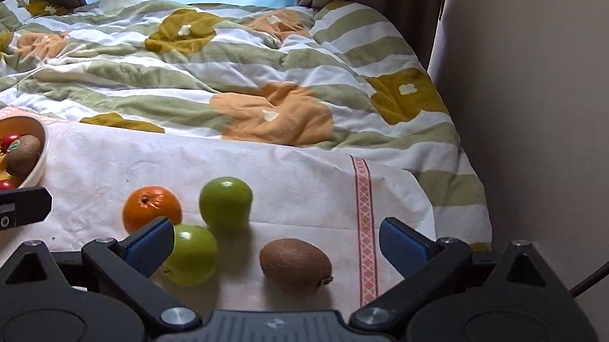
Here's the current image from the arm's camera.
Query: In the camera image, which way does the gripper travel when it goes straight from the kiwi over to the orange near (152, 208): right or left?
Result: left
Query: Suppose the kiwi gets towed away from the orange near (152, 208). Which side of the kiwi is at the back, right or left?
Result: left
